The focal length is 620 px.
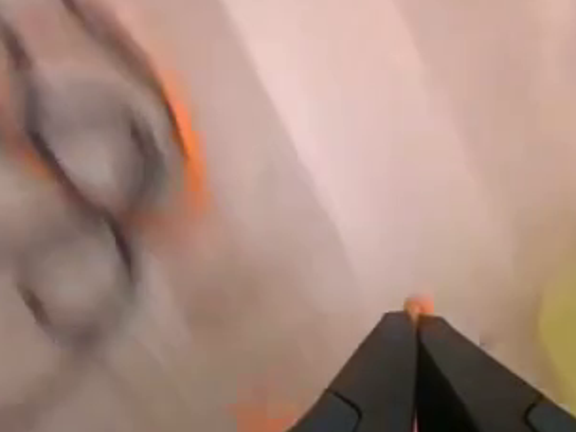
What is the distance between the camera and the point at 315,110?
0.585 ft

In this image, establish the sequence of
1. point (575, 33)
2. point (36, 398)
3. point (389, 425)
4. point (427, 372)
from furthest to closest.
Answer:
point (575, 33) → point (36, 398) → point (427, 372) → point (389, 425)

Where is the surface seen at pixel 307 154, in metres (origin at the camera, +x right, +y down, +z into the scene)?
(0.006, -0.017, 0.177)

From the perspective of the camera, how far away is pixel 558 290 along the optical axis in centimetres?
17.5

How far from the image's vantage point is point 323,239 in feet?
0.57

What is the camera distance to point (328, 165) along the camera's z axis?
0.18m

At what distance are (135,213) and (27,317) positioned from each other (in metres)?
0.04

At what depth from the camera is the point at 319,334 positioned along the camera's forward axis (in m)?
0.17

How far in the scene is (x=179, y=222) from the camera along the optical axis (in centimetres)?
17.2

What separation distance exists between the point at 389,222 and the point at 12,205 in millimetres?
101

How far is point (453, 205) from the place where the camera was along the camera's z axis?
17.8cm

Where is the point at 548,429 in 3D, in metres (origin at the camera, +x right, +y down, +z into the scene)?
(0.028, 0.023, 0.063)

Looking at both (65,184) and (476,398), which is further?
(65,184)

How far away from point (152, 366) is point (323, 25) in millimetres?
107

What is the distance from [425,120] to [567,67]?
0.05m

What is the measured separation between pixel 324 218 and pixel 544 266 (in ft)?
0.22

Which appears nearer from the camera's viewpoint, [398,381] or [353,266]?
[398,381]

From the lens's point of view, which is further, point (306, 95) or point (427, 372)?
point (306, 95)

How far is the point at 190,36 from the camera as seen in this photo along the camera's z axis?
0.586 feet

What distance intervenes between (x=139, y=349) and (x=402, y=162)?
0.09m

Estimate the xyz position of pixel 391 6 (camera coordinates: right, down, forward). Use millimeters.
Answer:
(32, -63, 184)

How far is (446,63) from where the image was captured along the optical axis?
183 mm

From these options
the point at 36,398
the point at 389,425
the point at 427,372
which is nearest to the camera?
the point at 389,425
